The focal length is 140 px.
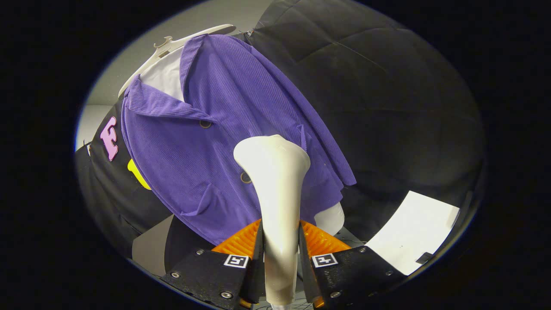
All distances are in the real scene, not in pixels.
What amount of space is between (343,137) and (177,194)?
0.81 meters

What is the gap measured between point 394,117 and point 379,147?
0.684ft

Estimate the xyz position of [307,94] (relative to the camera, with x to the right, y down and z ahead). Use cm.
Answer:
(16.8, -45.7, 75.5)

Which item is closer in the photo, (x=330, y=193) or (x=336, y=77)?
(x=330, y=193)

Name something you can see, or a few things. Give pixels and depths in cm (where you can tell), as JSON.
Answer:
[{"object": "patch pocket", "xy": [202, 202], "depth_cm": 22.0}, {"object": "grey panel", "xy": [148, 249]}, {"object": "white garment steamer", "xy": [275, 181], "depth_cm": 12.7}, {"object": "white shirt", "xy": [165, 77]}, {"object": "purple corduroy jacket", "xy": [224, 142], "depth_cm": 20.1}, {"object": "white hanger", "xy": [172, 47]}]

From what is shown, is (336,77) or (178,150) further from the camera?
(336,77)

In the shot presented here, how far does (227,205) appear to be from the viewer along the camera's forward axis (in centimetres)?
23.4

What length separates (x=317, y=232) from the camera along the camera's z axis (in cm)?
10.2

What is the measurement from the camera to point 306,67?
61.7 centimetres

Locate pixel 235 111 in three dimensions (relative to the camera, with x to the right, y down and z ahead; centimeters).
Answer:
(-6.2, -8.0, 18.1)

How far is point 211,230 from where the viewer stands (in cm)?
23.8

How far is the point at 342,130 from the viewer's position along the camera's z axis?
0.73 meters

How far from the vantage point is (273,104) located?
0.18 meters

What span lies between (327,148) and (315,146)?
0.02 meters

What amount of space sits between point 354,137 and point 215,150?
2.324 ft

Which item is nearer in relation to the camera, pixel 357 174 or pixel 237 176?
pixel 237 176

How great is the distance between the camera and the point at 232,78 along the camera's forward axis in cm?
16.3

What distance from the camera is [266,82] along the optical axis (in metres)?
0.17
